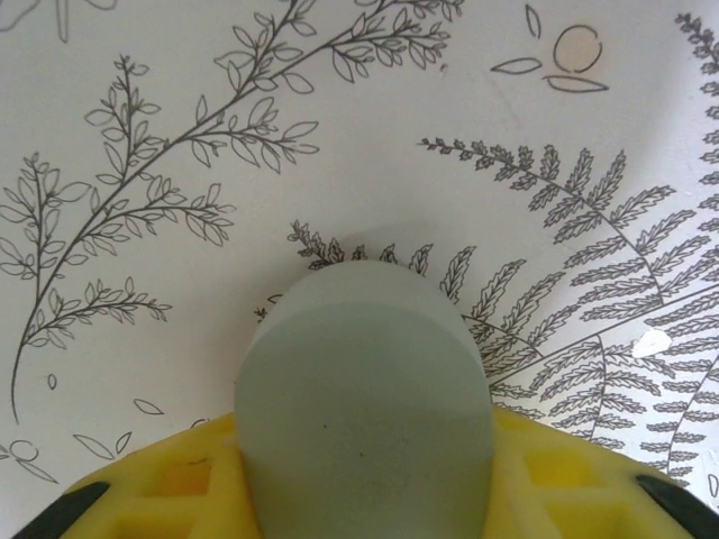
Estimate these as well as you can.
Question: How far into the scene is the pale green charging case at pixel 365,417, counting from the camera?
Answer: 2.5 inches

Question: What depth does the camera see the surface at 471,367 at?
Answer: 2.5 inches

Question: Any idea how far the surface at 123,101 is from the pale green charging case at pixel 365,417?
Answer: 2.7 inches

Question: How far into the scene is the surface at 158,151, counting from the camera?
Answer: 3.1 inches

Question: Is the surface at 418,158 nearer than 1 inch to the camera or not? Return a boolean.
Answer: False

